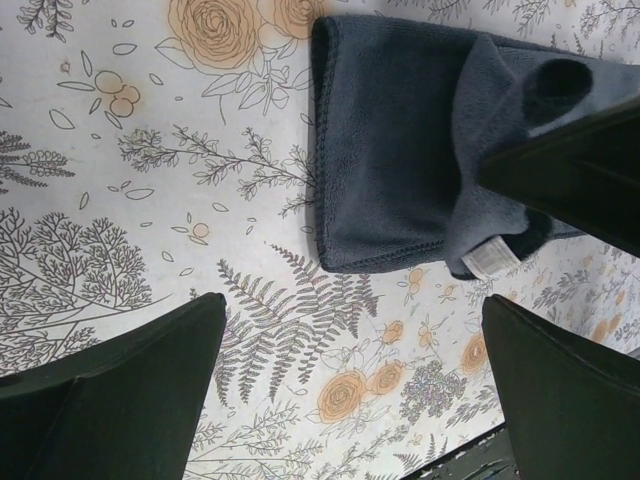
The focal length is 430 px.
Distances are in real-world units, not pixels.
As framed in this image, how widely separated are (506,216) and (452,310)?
15.6 centimetres

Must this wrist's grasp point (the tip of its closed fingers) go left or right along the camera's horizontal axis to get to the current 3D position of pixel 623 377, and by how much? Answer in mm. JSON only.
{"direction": "right", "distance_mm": 42}

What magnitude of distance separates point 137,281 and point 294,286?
8.3cm

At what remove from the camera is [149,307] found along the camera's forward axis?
8.29 inches

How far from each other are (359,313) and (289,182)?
0.105 meters

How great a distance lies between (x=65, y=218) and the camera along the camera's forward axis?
0.182 m

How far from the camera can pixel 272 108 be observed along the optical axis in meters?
0.212

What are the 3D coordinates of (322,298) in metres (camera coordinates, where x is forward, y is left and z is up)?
(0.264, -0.002, -0.036)

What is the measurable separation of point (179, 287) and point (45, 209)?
0.065 meters

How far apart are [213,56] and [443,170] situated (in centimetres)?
15.7

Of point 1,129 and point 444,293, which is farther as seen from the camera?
point 444,293

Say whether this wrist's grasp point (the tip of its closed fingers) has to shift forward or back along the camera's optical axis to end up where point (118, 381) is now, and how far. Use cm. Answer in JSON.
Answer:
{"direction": "back", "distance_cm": 6.2}

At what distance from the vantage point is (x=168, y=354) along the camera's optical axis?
0.109 m

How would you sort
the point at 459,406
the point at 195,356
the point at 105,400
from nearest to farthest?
the point at 105,400 < the point at 195,356 < the point at 459,406

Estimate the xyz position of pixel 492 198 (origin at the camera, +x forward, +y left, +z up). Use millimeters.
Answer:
(193, -80, 19)

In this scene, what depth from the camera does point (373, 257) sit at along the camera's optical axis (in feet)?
0.875

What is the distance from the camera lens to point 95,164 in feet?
0.597

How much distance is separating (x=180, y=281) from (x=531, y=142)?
0.171m

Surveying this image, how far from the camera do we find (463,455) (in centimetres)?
41.3

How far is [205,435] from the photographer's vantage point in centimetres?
24.9

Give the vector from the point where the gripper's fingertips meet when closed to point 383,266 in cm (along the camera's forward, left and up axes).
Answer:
(12.3, -2.9, 0.4)

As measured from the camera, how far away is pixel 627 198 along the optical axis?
156mm

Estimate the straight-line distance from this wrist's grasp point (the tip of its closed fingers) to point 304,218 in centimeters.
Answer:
9.9

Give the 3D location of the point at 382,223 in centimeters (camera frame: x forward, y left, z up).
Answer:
(26.7, -4.0, 1.0)

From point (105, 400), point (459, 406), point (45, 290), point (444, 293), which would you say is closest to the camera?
point (105, 400)
